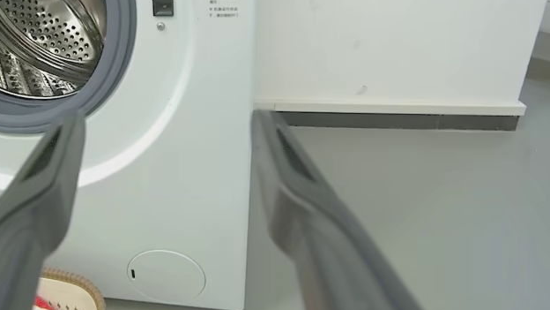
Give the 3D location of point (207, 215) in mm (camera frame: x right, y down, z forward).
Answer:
(-87, 78, 574)

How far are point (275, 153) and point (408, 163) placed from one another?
1.037 metres

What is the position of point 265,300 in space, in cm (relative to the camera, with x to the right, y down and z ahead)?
(-1.9, 22.7, 73.7)

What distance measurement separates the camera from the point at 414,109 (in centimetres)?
118.3

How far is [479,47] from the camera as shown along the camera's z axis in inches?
43.89

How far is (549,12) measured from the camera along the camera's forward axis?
5.068 ft

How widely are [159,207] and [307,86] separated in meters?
0.666

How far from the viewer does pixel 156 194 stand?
550 mm

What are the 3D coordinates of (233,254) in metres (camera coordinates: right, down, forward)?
(-0.058, 0.134, 0.616)

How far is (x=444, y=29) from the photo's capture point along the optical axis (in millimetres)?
1083

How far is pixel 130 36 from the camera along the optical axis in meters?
0.451

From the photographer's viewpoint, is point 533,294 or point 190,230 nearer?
point 190,230

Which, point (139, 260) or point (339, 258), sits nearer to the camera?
point (339, 258)

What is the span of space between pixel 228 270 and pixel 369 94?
0.683 meters

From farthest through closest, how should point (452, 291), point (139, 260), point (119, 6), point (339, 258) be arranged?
point (452, 291) → point (139, 260) → point (119, 6) → point (339, 258)

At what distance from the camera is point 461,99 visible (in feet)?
3.896

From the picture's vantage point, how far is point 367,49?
1095 mm

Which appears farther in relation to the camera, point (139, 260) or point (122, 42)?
point (139, 260)

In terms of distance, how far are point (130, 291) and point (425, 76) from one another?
0.854 meters

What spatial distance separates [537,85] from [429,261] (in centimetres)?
88.6

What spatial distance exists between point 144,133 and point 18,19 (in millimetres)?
500

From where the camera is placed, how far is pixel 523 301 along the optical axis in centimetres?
80.0

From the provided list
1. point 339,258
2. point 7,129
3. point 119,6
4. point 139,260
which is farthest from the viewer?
point 139,260
